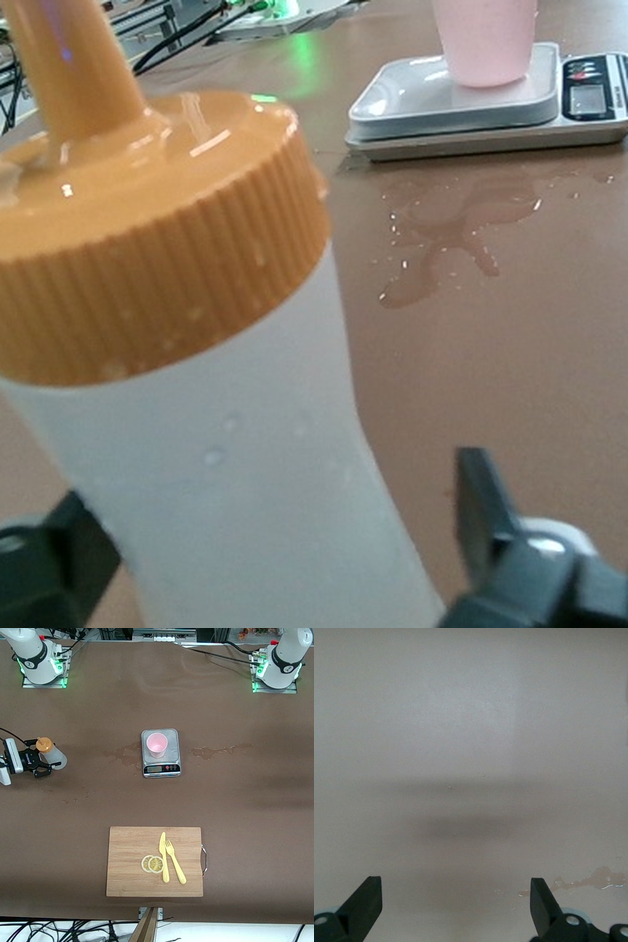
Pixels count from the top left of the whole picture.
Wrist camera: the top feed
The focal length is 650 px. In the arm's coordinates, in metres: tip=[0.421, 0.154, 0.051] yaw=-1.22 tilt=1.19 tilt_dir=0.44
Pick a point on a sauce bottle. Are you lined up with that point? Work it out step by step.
Sauce bottle: pixel (224, 465)
Going straight down, the gripper lands at: (352, 602)
Gap right in the picture ≈ 0.007 m (as if seen from straight overhead; perspective puts the point's pixel left of the landing spot)
Gap up in the picture ≈ -0.051 m (as if seen from straight overhead; perspective puts the point's pixel above the landing spot)
Picture right, in the arm's axes = (cos(yaw), sin(yaw)) = (cos(-1.22), sin(-1.22)) = (0.344, -0.939)
Picture up, in the arm's axes = (-sin(yaw), cos(yaw)) = (0.939, 0.344)
Move = gap right * picture right + gap up * picture up = 0.007 * (0.344, -0.939) + (-0.051) * (0.939, 0.344) = (-0.045, -0.024) m
New position = tip + move = (0.421, 0.154) + (-0.045, -0.024) = (0.376, 0.130) m
Length of the move = sqrt((-0.045)^2 + (-0.024)^2) = 0.051 m
Lined up (within 0.02 m)? 0.051 >= 0.02, so no
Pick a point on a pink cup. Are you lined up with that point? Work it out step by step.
Pink cup: pixel (482, 10)
Going straight down, the gripper lands at: (352, 602)
Gap right in the picture ≈ 0.117 m
Gap up in the picture ≈ 0.322 m
Picture right, in the arm's axes = (cos(yaw), sin(yaw)) = (cos(-1.22), sin(-1.22)) = (0.344, -0.939)
Picture up, in the arm's axes = (-sin(yaw), cos(yaw)) = (0.939, 0.344)
Move = gap right * picture right + gap up * picture up = 0.117 * (0.344, -0.939) + 0.322 * (0.939, 0.344) = (0.343, 0.001) m
New position = tip + move = (0.421, 0.154) + (0.343, 0.001) = (0.764, 0.155) m
Length of the move = sqrt(0.343^2 + 0.001^2) = 0.343 m
Lined up (within 0.02 m)? 0.343 >= 0.02, so no
